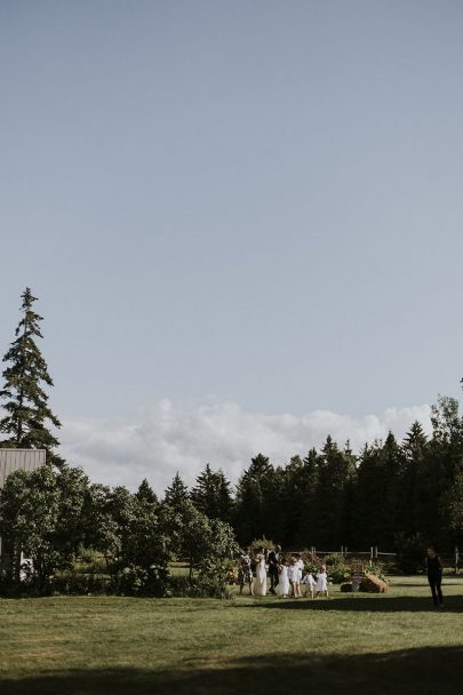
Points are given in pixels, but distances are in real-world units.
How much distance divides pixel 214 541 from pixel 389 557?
34.6 m

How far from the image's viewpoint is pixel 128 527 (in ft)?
93.7

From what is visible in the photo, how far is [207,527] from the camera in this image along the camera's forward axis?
2864cm

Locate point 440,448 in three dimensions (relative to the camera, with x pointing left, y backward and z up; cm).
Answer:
(-2153, -7875, -1041)

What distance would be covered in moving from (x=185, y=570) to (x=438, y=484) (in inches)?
1824

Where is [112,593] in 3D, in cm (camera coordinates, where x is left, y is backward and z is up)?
(436, -2803, -903)

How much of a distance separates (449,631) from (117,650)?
7639 millimetres

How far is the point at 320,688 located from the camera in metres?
11.5

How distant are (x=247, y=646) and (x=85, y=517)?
48.8ft

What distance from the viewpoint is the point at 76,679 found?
39.2 ft

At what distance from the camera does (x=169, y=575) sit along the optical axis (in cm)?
2878

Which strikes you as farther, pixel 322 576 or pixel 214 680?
pixel 322 576

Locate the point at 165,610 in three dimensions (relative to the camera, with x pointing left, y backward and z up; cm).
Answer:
(193, -2231, -769)

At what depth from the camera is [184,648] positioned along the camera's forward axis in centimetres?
1478

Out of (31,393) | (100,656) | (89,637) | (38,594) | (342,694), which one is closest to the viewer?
(342,694)

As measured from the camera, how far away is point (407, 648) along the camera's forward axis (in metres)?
14.9

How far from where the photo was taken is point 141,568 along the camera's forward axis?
2803 cm

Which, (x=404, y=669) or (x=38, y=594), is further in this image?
(x=38, y=594)

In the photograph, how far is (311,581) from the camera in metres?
29.2

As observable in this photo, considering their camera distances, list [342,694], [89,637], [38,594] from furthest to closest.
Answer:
[38,594], [89,637], [342,694]

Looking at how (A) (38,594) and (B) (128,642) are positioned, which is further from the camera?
(A) (38,594)

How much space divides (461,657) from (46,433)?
45.0 meters

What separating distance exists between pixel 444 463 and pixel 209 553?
5272 centimetres
